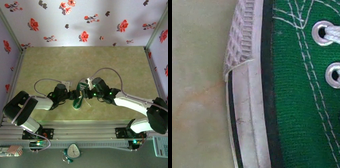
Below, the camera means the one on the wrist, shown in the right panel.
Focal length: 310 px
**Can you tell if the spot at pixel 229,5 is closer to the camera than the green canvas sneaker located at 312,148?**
nope

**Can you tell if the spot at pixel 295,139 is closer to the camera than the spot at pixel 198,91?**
yep

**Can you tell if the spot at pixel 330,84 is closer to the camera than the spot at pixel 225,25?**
yep

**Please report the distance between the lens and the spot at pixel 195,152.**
0.118 m

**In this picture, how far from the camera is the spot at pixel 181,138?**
0.118 m

